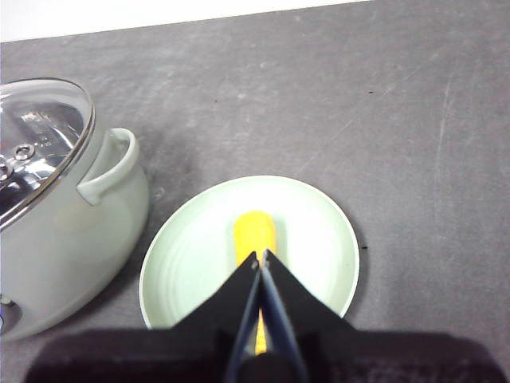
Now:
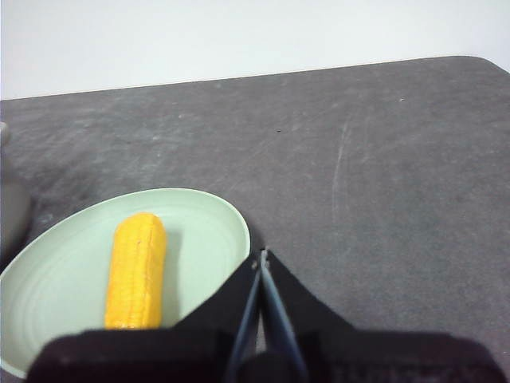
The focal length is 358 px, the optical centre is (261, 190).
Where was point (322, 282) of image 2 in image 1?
[425, 290]
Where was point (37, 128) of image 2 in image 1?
[122, 75]
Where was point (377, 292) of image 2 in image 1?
[480, 308]
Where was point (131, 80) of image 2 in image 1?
[203, 11]
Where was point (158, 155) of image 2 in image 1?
[248, 120]
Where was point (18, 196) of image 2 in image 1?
[143, 185]
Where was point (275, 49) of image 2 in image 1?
out of view
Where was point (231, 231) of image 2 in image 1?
[335, 230]
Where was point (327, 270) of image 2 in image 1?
[430, 279]
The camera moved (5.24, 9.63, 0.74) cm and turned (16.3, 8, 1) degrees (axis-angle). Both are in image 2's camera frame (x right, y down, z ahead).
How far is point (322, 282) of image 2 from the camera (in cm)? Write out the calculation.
Match in image 1: (425, 290)
Lens distortion: small
With the camera's turn undone = (425, 290) rotated by (-16.3, -8, -1) degrees = (387, 400)
Shift in y = 400 − 282 = 118 px
Pixels from centre = 400 − 190 = 210 px
Depth = (focal length × move down − pixels from centre × move ahead) ÷ shift = (358 × 9.63 − 210 × 0.74) ÷ 118 = (3447.54 − 155.4) ÷ 118 = 3292.14 ÷ 118 = 27.9 cm
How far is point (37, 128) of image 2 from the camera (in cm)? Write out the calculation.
Match in image 1: (122, 75)
Lens distortion: small
With the camera's turn undone = (122, 75) rotated by (-16.3, -8, -1) degrees = (68, 180)
Shift in y = 180 − 128 = 52 px
Pixels from centre = 180 − 190 = -10 px
Depth = (focal length × move down − pixels from centre × move ahead) ÷ shift = (358 × 9.63 − (-10) × 0.74) ÷ 52 = (3447.54 − (-7.4)) ÷ 52 = 3454.94 ÷ 52 = 66.4 cm
